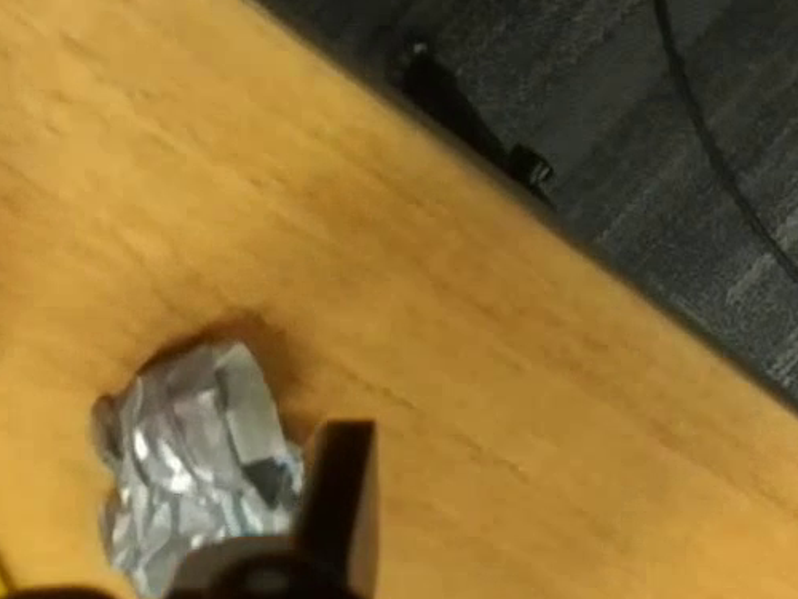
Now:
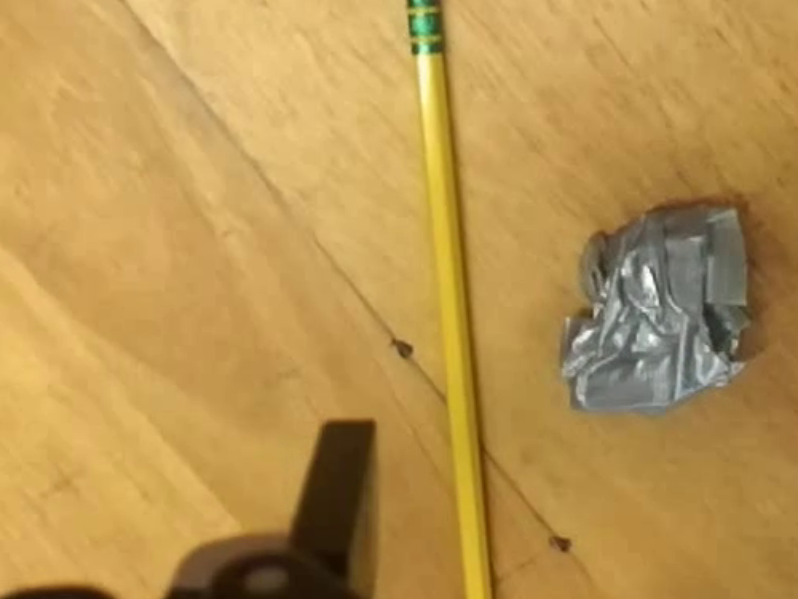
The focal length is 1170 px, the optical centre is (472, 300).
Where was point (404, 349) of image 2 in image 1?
out of view
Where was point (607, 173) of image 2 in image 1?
[85, 329]
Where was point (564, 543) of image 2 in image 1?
out of view
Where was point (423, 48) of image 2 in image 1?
out of view
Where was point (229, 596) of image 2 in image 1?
on the gripper
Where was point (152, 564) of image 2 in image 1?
out of view
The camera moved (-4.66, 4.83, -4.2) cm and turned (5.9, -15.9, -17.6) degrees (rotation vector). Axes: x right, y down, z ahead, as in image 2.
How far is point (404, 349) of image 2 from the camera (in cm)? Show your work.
In image 1: out of view, so can't triangulate
Estimated depth ~ 31.4 cm
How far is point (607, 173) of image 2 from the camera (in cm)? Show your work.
In image 1: (85, 329)
Lens distortion: small
Corrected for the turn = (85, 329) rotated by (-5.9, 15.9, 17.6) degrees = (408, 380)
Disparity in y = 380 - 173 = 207 px
Pixels from centre = 380 - 300 = 80 px
Depth = (focal length * move down - pixels from centre * move ahead) / disparity = (1170 * 4.83 - 80 * (-4.2)) / 207 = (5651.1 - (-336)) / 207 = 5987.1 / 207 = 28.9 cm
